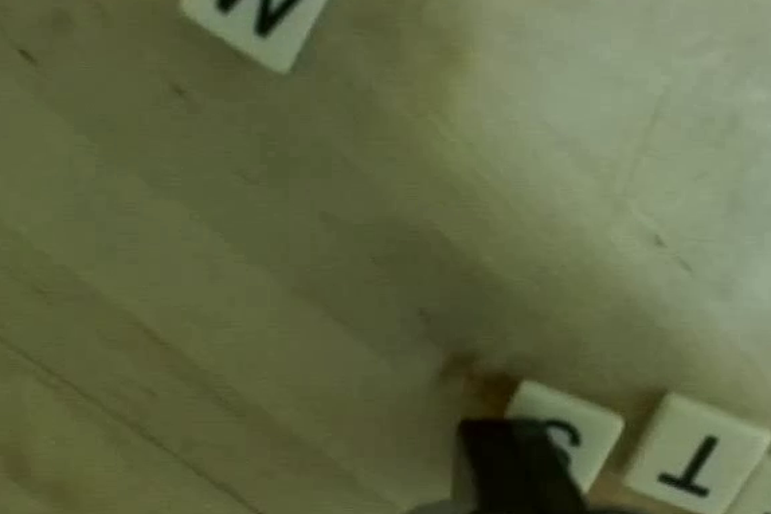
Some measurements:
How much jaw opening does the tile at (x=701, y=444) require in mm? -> about 19 millimeters
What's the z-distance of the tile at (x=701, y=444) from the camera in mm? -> about 167 millimeters
